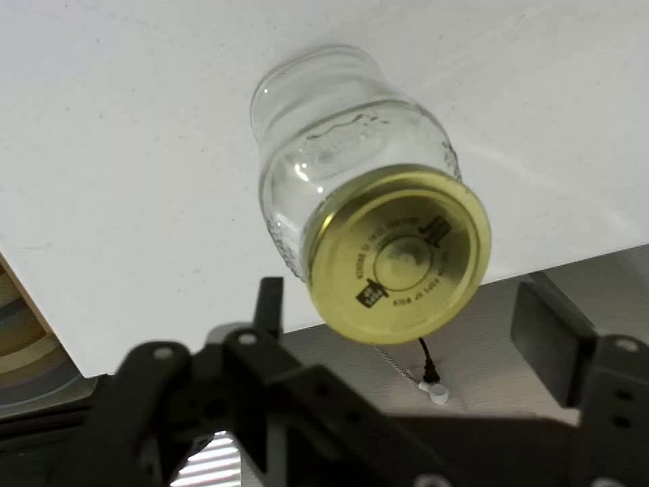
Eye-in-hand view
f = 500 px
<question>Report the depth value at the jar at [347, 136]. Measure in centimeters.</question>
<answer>18.3 cm.</answer>
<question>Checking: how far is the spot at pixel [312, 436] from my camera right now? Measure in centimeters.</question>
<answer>8.5 cm.</answer>
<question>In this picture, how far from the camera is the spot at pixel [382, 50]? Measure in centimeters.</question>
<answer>30.5 cm.</answer>
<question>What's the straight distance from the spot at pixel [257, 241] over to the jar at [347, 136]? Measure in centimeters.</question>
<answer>19.3 cm.</answer>
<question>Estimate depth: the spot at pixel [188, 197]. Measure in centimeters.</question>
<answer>33.6 cm.</answer>
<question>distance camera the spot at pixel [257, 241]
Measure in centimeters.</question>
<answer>36.4 cm.</answer>
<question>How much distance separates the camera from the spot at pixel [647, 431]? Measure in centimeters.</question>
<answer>8.5 cm.</answer>
